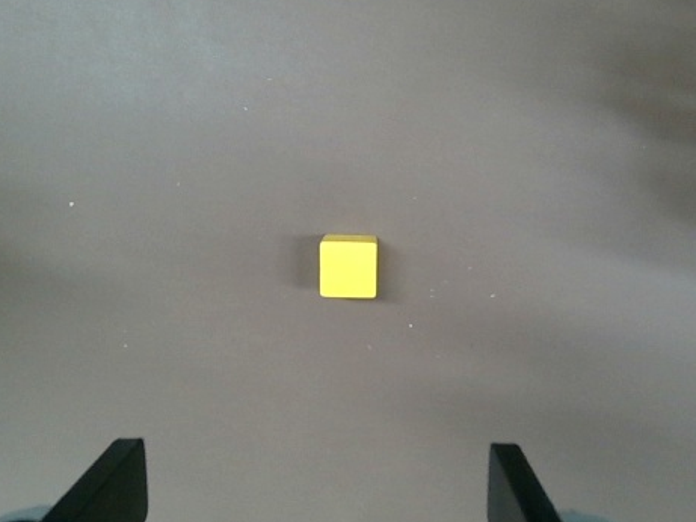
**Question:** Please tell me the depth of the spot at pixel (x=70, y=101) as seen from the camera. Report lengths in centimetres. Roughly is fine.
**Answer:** 54 cm

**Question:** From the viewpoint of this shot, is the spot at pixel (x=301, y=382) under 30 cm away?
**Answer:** no

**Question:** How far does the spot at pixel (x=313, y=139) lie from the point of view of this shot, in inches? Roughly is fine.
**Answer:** 21 in

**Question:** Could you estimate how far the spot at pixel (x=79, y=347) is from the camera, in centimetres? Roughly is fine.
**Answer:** 59 cm

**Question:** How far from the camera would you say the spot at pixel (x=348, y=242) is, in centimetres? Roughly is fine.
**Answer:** 52 cm

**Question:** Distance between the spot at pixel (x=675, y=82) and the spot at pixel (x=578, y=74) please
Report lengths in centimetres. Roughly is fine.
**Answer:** 9 cm

